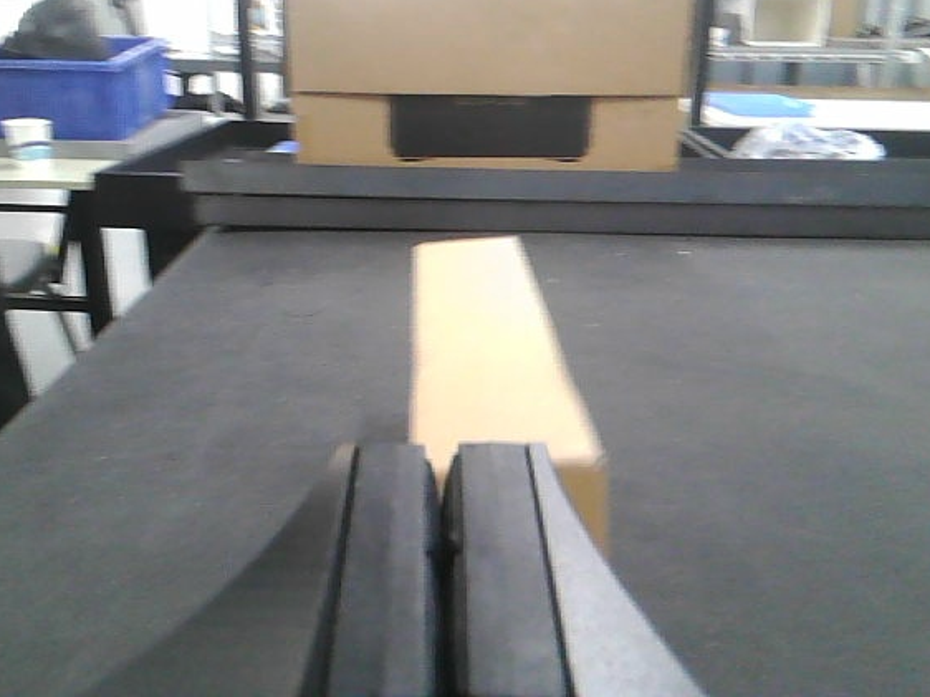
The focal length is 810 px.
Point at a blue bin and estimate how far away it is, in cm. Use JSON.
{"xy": [90, 100], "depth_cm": 157.7}
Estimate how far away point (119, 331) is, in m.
0.716
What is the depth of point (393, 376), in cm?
62.4
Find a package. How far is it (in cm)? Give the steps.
Pixel: (457, 72)
Edge pixels: (289, 69), (686, 74)
Apparent size = sqrt((686 - 289)**2 + (74 - 69)**2) = 397 px
Actual size ~ 46.5 cm
Distance from the camera = focal length * actual size / apparent size = 810 * 46.5 / 397 = 94.9 cm
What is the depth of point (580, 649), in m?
0.077
